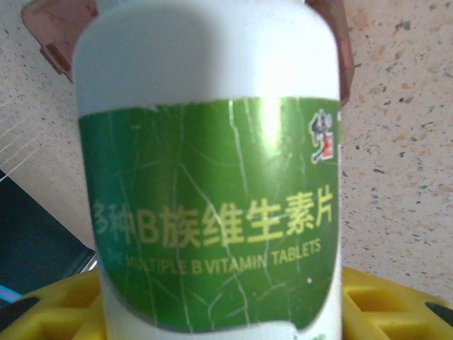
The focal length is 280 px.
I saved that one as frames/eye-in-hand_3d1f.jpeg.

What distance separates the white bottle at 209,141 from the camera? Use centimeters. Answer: 4.4
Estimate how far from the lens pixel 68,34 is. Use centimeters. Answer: 13.8
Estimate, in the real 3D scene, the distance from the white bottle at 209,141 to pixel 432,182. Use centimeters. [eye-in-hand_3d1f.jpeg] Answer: 10.6
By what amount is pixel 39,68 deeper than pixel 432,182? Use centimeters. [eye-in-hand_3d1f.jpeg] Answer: 6.5
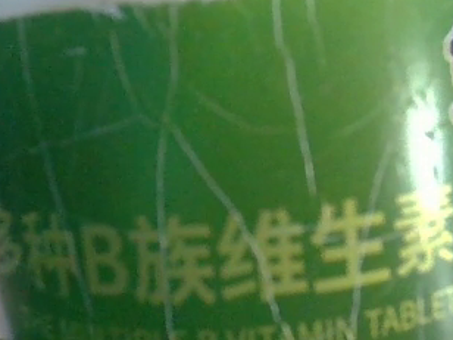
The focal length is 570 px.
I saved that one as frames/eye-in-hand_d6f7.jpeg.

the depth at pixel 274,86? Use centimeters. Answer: 4.6
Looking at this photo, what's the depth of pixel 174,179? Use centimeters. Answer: 4.8
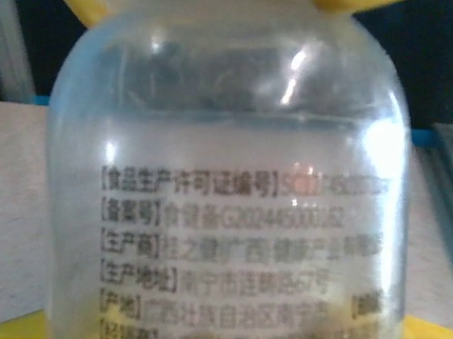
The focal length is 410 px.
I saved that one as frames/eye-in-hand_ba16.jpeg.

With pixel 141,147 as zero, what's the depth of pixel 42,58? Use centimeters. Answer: 68.4
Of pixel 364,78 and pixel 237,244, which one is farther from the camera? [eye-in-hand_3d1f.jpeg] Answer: pixel 364,78
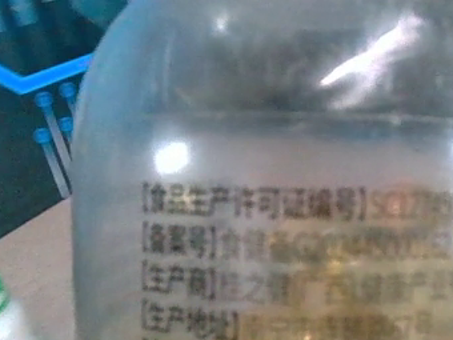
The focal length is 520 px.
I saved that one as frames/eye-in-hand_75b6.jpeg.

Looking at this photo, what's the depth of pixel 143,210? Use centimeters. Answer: 5.4
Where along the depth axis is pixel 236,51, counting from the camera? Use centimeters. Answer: 5.4
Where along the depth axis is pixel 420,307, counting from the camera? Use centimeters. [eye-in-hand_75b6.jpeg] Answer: 4.9
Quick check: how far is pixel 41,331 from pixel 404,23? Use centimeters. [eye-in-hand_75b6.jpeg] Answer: 45.7
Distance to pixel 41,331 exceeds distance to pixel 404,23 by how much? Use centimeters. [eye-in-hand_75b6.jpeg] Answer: 39.5
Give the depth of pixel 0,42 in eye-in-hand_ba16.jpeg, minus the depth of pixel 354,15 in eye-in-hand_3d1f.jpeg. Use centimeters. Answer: 62.4
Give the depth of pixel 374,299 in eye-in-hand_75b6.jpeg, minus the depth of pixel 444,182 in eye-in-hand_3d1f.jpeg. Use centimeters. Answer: -5.8
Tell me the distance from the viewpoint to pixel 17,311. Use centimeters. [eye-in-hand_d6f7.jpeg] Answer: 5.7
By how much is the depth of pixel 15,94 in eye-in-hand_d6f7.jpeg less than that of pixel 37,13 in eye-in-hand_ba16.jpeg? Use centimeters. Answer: 64.0
